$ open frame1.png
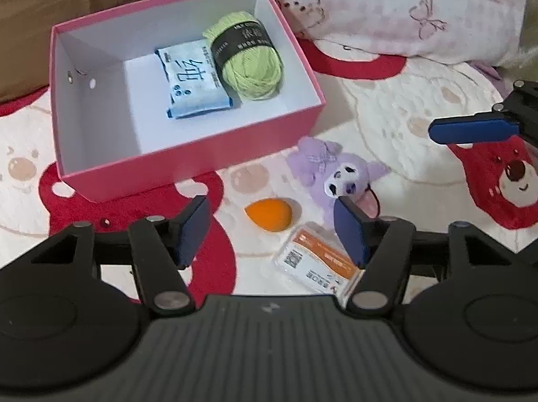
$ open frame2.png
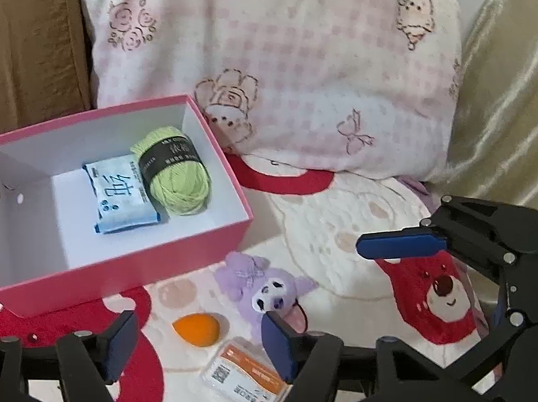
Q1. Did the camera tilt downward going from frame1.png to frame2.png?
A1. No.

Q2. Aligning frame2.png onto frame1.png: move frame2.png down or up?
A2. Up.

